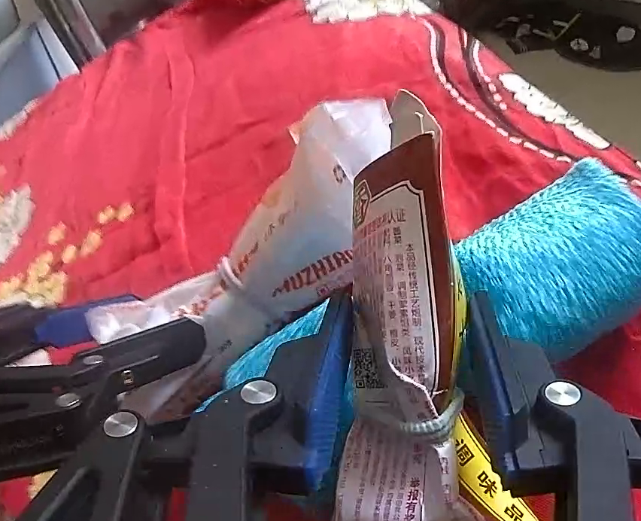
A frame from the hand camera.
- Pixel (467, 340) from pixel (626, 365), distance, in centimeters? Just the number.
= 7.0
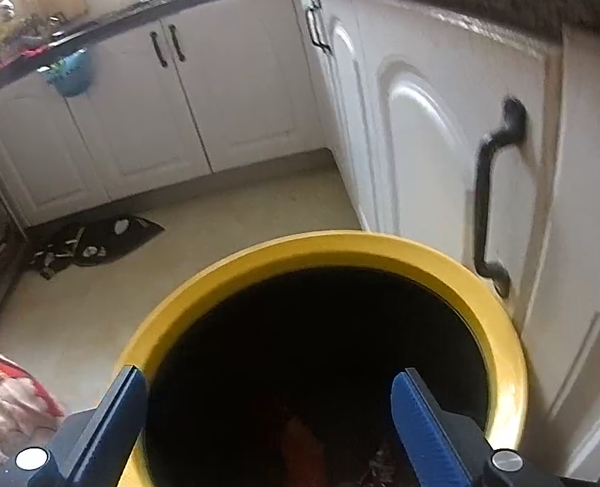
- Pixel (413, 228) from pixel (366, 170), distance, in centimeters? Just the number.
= 30.4
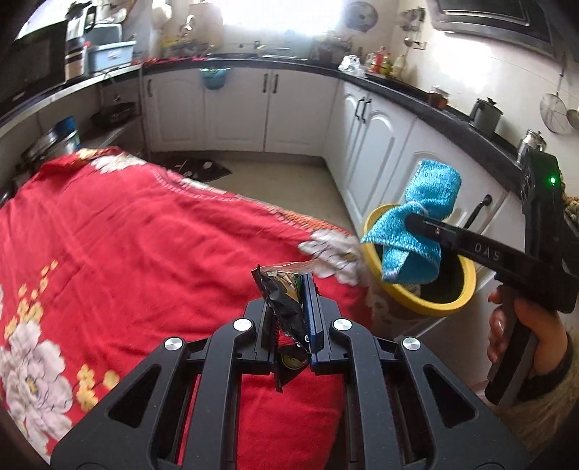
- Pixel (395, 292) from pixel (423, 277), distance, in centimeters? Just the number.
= 15.7
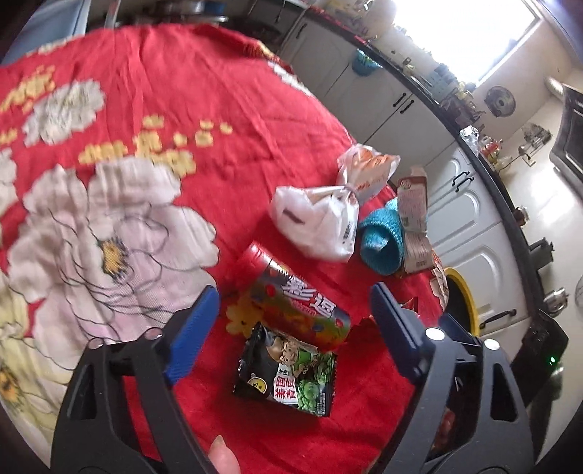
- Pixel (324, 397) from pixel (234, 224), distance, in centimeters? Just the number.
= 14.5
